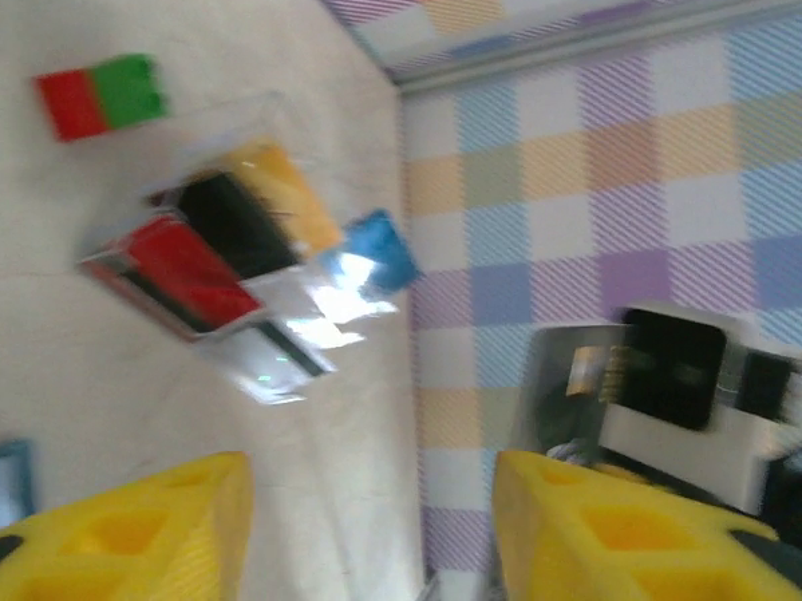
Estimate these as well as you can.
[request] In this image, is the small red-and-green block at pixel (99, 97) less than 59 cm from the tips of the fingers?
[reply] Yes
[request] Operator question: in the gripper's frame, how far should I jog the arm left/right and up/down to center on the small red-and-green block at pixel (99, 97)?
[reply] Left by 13.5 cm, up by 4.1 cm
